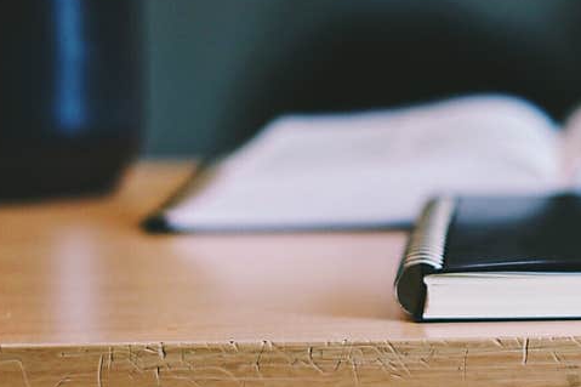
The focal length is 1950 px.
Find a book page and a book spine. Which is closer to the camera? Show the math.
Book page: at (372, 165), depth ~ 70.7 cm
Book spine: at (423, 254), depth ~ 55.0 cm
Depths: 55.0 < 70.7
Closer: book spine
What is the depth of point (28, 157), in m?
0.728
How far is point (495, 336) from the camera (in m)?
0.524
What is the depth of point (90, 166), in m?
0.742
